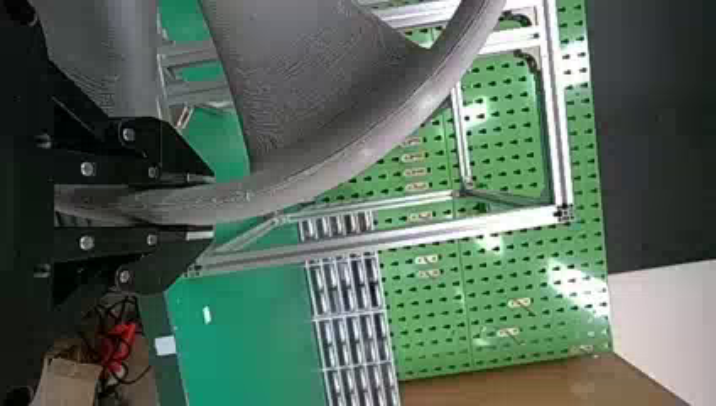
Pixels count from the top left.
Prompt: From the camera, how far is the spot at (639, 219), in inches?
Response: Maybe 51.6 inches.

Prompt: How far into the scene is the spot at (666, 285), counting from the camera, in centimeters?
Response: The spot at (666, 285) sits about 135.7 centimeters away.

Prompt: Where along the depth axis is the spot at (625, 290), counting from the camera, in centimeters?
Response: That's 135.9 centimeters.

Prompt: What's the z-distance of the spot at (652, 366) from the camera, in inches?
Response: It's roughly 54.7 inches from the lens.

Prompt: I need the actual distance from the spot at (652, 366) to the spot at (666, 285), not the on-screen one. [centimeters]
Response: The distance is about 32.2 centimeters.

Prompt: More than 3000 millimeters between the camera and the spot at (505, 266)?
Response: no

